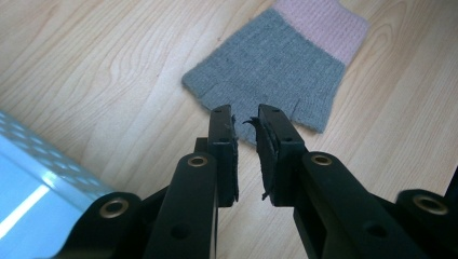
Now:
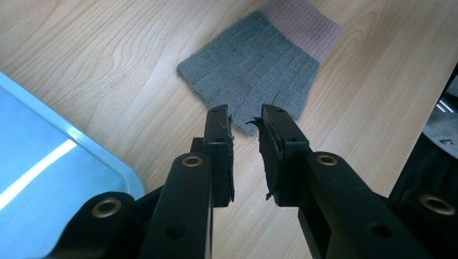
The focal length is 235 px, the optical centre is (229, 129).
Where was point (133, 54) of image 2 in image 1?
[133, 66]
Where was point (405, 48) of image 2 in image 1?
[444, 40]
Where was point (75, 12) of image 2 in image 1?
[68, 23]
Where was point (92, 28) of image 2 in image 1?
[87, 40]
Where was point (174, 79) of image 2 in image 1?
[179, 92]
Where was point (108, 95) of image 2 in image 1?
[106, 115]
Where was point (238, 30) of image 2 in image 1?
[249, 33]
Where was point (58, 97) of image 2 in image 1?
[52, 120]
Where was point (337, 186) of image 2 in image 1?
on the gripper
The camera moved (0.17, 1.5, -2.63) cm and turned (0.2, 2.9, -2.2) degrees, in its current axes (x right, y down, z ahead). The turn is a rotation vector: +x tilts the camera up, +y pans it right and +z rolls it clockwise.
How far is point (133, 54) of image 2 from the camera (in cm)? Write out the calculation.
Same point in image 1: (133, 66)
Lens distortion: small
With the camera's turn undone = (133, 66) rotated by (-0.2, -2.9, 2.2) degrees = (121, 62)
Parallax in x = 121 - 133 = -12 px
Pixels from centre = 121 - 229 = -108 px
Depth = (focal length * move right - pixels from centre * move ahead) / parallax = (235 * 0.17 - (-108) * (-2.63)) / (-12) = (39.95 - 284.04) / (-12) = -244.09 / (-12) = 20.3 cm
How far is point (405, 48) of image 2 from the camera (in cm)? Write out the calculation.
Same point in image 1: (444, 40)
Lens distortion: small
With the camera's turn undone = (444, 40) rotated by (-0.2, -2.9, 2.2) degrees = (426, 52)
Parallax in x = 426 - 405 = 21 px
Pixels from centre = 426 - 229 = 197 px
Depth = (focal length * move right - pixels from centre * move ahead) / parallax = (235 * 0.17 - 197 * (-2.63)) / 21 = (39.95 - (-518.11)) / 21 = 558.06 / 21 = 26.6 cm
